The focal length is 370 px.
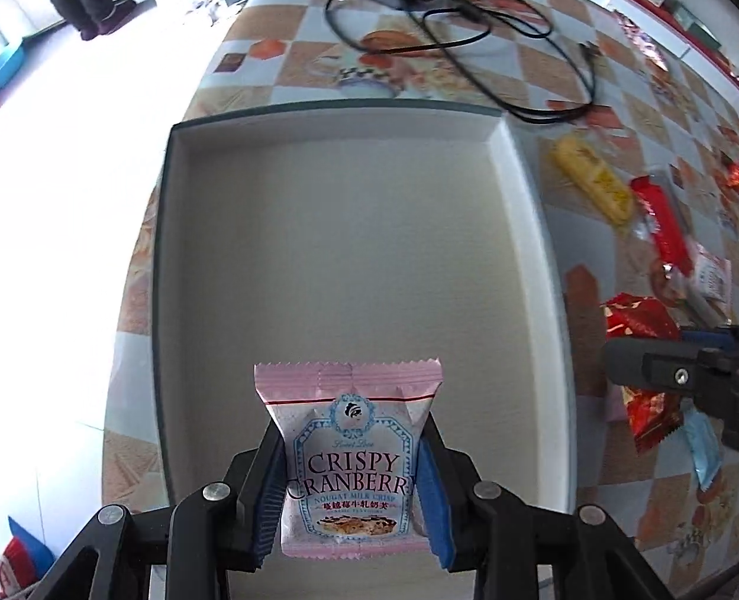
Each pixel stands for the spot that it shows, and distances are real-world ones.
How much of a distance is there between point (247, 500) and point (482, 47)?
0.376 m

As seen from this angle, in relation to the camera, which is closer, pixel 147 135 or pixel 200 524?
pixel 200 524

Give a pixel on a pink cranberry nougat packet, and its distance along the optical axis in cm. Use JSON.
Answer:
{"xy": [351, 460], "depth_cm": 9.3}

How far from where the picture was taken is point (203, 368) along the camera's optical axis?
190 millimetres

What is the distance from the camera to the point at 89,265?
0.216 meters

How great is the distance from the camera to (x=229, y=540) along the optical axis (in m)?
0.058

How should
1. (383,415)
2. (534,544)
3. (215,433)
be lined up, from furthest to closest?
(215,433), (383,415), (534,544)

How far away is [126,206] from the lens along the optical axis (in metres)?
0.227

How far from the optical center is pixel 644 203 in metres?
0.244

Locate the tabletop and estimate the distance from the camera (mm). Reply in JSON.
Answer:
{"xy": [584, 64], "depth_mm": 287}

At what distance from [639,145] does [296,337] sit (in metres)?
0.373

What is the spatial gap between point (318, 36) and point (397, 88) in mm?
96

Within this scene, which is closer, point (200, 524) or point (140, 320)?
point (200, 524)

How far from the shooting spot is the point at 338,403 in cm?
9.5

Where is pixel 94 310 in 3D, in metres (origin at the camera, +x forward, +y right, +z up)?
(0.208, -0.198, -0.003)

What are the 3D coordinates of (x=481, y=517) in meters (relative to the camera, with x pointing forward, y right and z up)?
(0.066, 0.025, -0.047)

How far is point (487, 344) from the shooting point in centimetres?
20.7

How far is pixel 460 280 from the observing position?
0.702 ft

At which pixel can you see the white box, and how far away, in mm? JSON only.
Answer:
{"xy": [531, 236], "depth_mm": 204}

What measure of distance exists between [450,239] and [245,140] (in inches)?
5.74
